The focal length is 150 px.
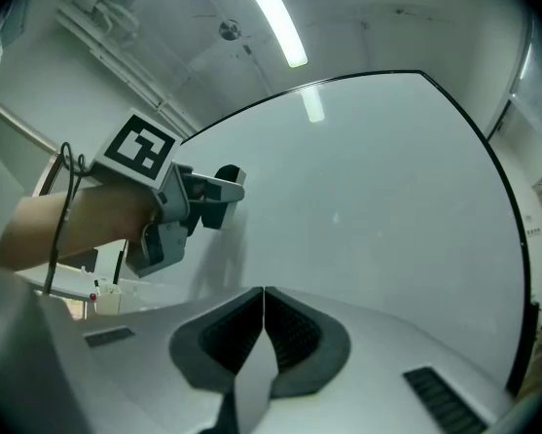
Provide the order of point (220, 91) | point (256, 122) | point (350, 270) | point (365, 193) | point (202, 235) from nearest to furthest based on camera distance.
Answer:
point (350, 270) → point (365, 193) → point (202, 235) → point (256, 122) → point (220, 91)

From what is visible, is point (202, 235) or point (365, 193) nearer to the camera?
point (365, 193)

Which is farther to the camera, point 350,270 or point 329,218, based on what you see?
point 329,218

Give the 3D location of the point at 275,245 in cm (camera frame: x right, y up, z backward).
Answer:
(0.7, -4.1, -21.0)

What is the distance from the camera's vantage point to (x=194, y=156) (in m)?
0.449

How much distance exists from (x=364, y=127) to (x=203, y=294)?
41.4cm

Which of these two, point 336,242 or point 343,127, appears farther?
point 343,127

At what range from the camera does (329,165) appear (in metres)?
0.222

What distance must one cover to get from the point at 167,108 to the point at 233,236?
6.901ft

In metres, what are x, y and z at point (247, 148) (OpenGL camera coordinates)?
(-0.054, 0.163, -0.327)

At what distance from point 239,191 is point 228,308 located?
0.170 metres

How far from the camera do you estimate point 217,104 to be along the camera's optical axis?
191.6cm

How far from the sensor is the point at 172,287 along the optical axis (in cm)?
26.6

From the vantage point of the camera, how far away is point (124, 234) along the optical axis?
124mm

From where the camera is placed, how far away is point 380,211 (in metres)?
0.167

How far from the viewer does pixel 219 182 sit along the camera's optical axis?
186 millimetres

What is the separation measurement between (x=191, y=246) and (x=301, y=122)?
361 millimetres

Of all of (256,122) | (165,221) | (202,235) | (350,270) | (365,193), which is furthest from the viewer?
(256,122)

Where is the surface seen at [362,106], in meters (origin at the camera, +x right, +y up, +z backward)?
(0.193, 0.226, -0.237)

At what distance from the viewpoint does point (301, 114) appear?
298mm

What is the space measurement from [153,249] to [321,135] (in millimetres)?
317

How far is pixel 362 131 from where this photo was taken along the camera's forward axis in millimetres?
218

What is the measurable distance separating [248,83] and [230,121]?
76.96 inches
